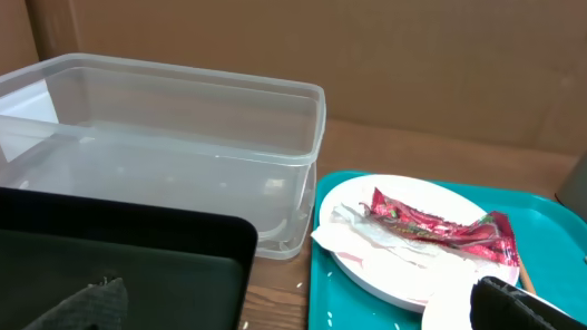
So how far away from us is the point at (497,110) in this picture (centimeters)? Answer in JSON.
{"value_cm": 57.8}
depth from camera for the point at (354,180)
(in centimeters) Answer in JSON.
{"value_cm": 41.3}
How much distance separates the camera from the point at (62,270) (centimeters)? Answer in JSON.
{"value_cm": 29.0}
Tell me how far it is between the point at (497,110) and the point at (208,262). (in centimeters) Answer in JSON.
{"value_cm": 51.3}
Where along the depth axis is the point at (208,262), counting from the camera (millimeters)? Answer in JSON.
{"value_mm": 313}
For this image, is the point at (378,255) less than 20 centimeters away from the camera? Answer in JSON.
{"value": false}
